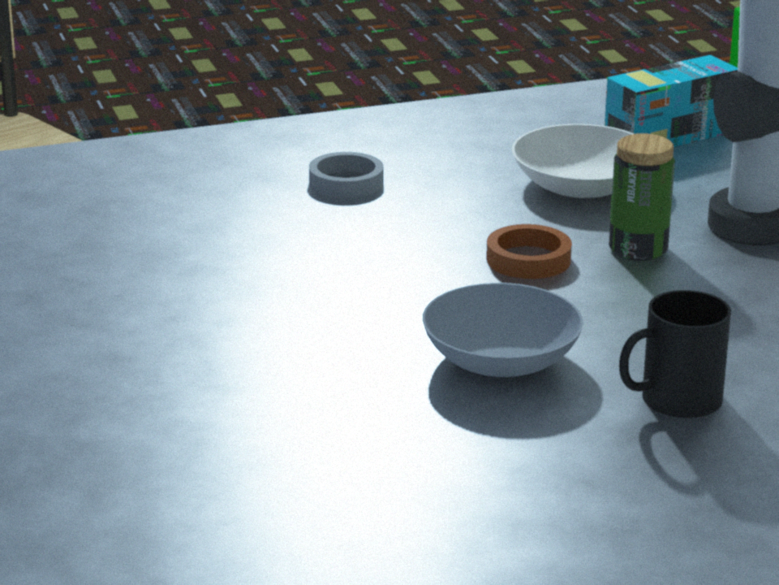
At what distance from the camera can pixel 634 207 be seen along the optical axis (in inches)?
91.40

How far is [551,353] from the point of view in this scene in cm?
205.6

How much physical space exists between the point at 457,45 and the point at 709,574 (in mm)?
3994

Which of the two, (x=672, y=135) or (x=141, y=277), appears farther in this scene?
(x=672, y=135)

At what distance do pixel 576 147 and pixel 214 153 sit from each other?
1.585ft

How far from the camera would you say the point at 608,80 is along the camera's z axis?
2.646m

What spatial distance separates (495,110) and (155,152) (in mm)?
489

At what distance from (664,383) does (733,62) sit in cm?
234.9

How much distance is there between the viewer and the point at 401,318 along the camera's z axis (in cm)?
222.3

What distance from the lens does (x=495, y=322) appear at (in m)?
2.187

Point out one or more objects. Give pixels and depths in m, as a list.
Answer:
- jar [642,197]: 2.313 m
- bowl [501,327]: 2.183 m

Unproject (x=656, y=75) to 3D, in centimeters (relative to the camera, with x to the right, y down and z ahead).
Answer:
(35.9, -29.1, 265.2)

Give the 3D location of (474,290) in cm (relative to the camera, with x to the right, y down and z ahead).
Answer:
(9.4, -0.2, 218.9)

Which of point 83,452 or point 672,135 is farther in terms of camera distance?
point 672,135

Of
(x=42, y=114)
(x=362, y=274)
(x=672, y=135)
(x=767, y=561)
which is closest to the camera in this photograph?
(x=767, y=561)

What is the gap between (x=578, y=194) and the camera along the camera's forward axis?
2.487m

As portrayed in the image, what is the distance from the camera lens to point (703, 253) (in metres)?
2.377

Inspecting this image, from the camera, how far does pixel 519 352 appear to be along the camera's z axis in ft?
7.036
